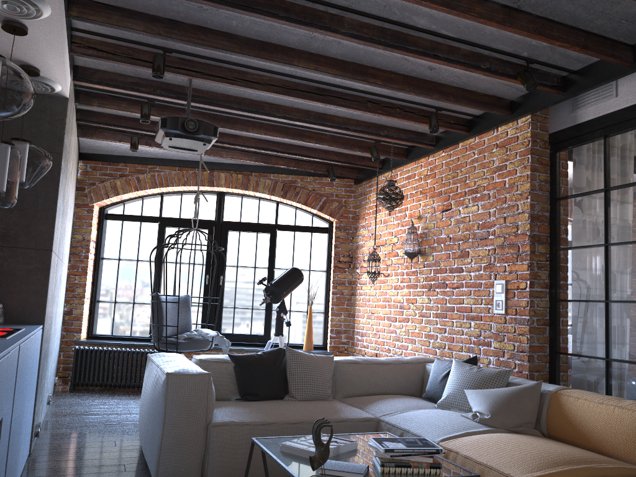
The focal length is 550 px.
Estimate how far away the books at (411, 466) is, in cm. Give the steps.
Edges: (373, 466), (441, 473)
True size ≈ 29.1 cm
Size in the image = sqrt((441 - 373)^2 + (473 - 466)^2) = 68 px
Depth = focal length * true size / size in the image = 550 * 29.1 / 68 = 235.4 cm
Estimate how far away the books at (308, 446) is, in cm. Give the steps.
Edges: (280, 443), (357, 448)
True size ≈ 35.5 cm
Size in the image = sqrt((357 - 280)^2 + (448 - 443)^2) = 77 px
Depth = focal length * true size / size in the image = 550 * 35.5 / 77 = 253.6 cm
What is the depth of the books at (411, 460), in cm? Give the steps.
Edges: (373, 458), (441, 464)
True size ≈ 28.6 cm
Size in the image = sqrt((441 - 373)^2 + (464 - 458)^2) = 68 px
Depth = focal length * true size / size in the image = 550 * 28.6 / 68 = 231.3 cm
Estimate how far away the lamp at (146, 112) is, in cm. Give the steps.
Edges: (147, 100), (147, 124)
True size ≈ 20.5 cm
Size in the image = 124 - 100 = 24 px
Depth = focal length * true size / size in the image = 550 * 20.5 / 24 = 469.8 cm
